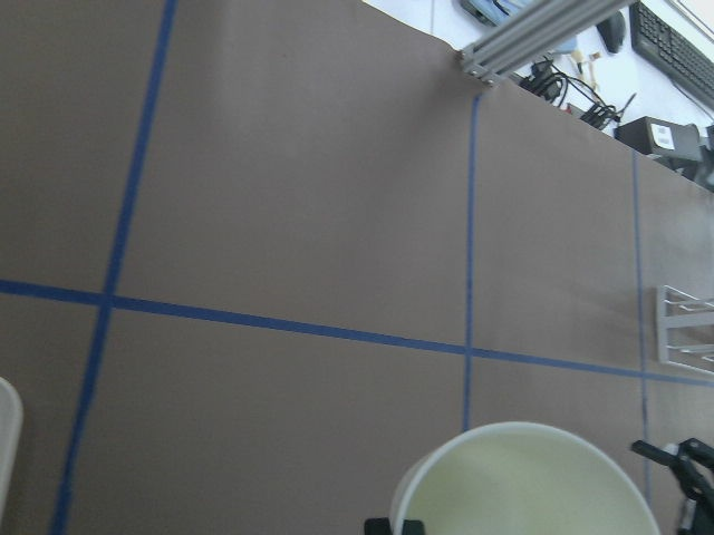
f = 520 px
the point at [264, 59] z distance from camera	53.1 cm.
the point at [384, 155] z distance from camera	59.8 cm.
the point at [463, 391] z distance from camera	60.6 cm.
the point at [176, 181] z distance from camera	45.8 cm.
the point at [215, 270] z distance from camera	46.5 cm.
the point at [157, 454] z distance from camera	41.3 cm.
